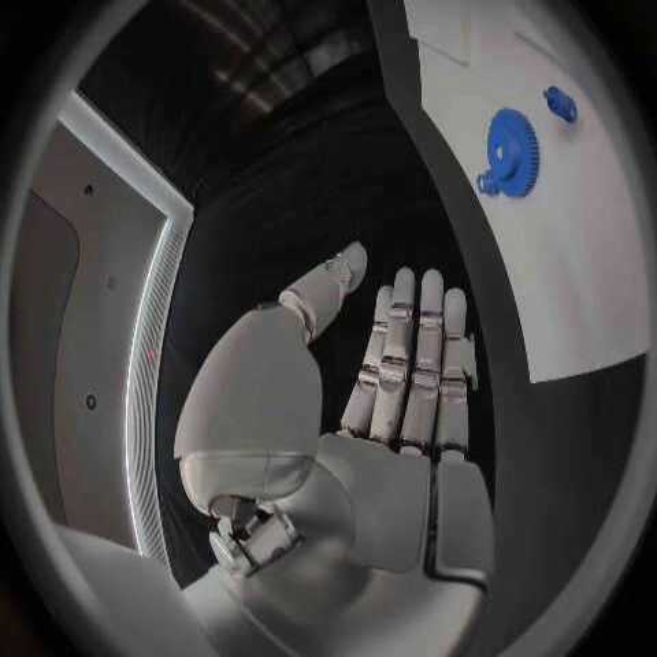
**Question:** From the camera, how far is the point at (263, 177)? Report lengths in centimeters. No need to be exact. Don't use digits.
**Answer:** Ninety-five centimetres

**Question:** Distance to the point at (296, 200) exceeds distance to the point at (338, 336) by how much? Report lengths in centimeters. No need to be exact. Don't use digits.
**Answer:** Twenty centimetres

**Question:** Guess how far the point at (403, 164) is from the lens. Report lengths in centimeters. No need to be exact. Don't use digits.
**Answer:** Sixty-four centimetres

